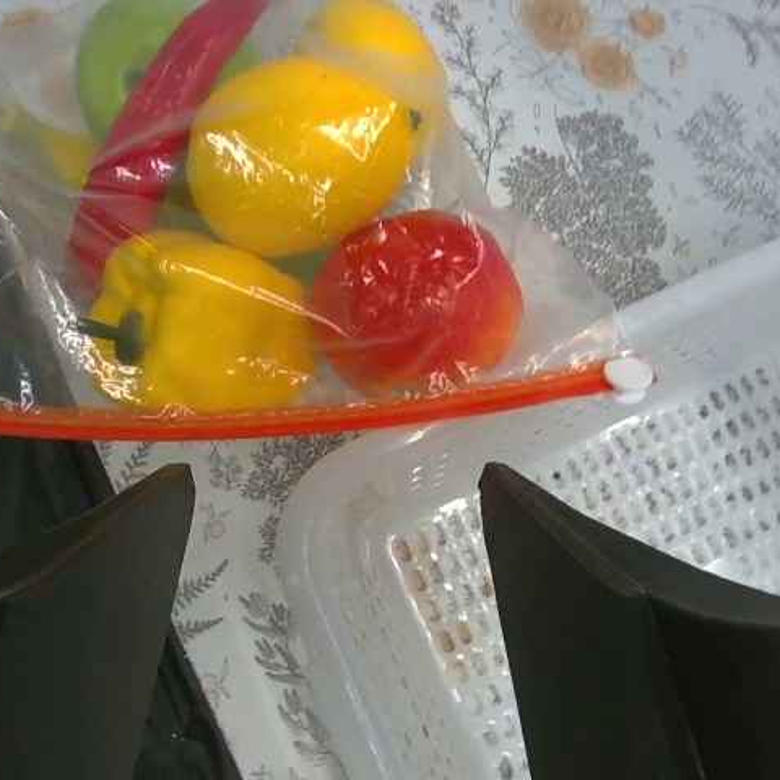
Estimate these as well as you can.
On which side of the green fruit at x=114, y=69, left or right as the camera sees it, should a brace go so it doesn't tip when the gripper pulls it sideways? Right.
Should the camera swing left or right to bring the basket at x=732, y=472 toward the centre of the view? Right.
